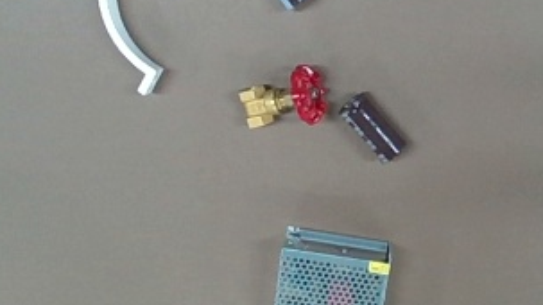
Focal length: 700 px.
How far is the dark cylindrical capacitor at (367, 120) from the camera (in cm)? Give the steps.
Actual size ~ 6.6 cm
Edge pixels: (350, 98), (396, 155)
Size in the image = sqrt((396 - 350)**2 + (155 - 98)**2) = 73 px
Depth = focal length * actual size / size in the image = 700 * 6.6 / 73 = 63.3 cm
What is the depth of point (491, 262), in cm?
65.6
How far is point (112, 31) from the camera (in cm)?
60.2
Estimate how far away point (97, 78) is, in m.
0.637
